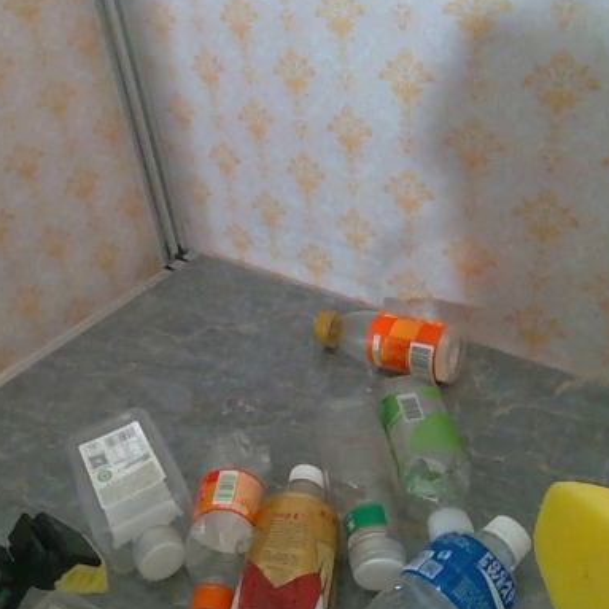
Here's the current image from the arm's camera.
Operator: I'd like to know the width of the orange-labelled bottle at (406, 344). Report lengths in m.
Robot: about 0.062 m
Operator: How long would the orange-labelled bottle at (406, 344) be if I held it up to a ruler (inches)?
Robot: about 6.3 in
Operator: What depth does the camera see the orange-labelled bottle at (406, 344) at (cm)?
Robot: about 62.3 cm
